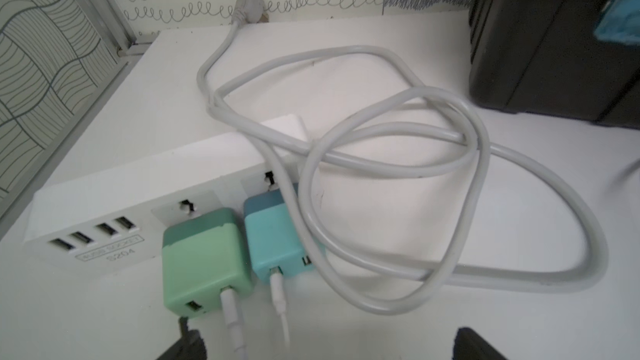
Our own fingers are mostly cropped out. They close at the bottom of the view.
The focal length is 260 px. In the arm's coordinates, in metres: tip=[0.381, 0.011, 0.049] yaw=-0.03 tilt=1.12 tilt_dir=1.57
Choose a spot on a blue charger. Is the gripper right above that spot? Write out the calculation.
Blue charger: pixel (277, 239)
Spot straight below the gripper: (337, 359)
Offset right in the picture ≈ -0.033 m
Offset up in the picture ≈ 0.053 m
Picture right, in the arm's axes = (cos(yaw), sin(yaw)) = (cos(-0.03), sin(-0.03)) = (1.000, -0.030)
Picture up, in the arm's axes = (-sin(yaw), cos(yaw)) = (0.030, 1.000)
Move = offset right × picture right + offset up × picture up = -0.033 × (1.000, -0.030) + 0.053 × (0.030, 1.000) = (-0.031, 0.054) m
New position = tip + move = (0.381, 0.011) + (-0.031, 0.054) = (0.350, 0.065) m
Distance to move = √((-0.031)² + 0.054²) = 0.062 m
Lined up (within 0.02 m)? 0.062 ≥ 0.02, so no
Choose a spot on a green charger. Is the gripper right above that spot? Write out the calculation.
Green charger: pixel (204, 260)
Spot straight below the gripper: (337, 359)
Offset right in the picture ≈ -0.071 m
Offset up in the picture ≈ 0.043 m
Picture right, in the arm's axes = (cos(yaw), sin(yaw)) = (cos(-0.03), sin(-0.03)) = (1.000, -0.030)
Picture up, in the arm's axes = (-sin(yaw), cos(yaw)) = (0.030, 1.000)
Move = offset right × picture right + offset up × picture up = -0.071 × (1.000, -0.030) + 0.043 × (0.030, 1.000) = (-0.070, 0.045) m
New position = tip + move = (0.381, 0.011) + (-0.070, 0.045) = (0.311, 0.056) m
Distance to move = √((-0.070)² + 0.045²) = 0.083 m
Lined up (within 0.02 m)? 0.083 ≥ 0.02, so no
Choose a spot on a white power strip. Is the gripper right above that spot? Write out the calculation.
White power strip: pixel (125, 196)
Spot straight below the gripper: (337, 359)
Offset right in the picture ≈ -0.114 m
Offset up in the picture ≈ 0.070 m
Picture right, in the arm's axes = (cos(yaw), sin(yaw)) = (cos(-0.03), sin(-0.03)) = (1.000, -0.030)
Picture up, in the arm's axes = (-sin(yaw), cos(yaw)) = (0.030, 1.000)
Move = offset right × picture right + offset up × picture up = -0.114 × (1.000, -0.030) + 0.070 × (0.030, 1.000) = (-0.112, 0.073) m
New position = tip + move = (0.381, 0.011) + (-0.112, 0.073) = (0.269, 0.084) m
Distance to move = √((-0.112)² + 0.073²) = 0.134 m
Lined up (within 0.02 m)? 0.134 ≥ 0.02, so no
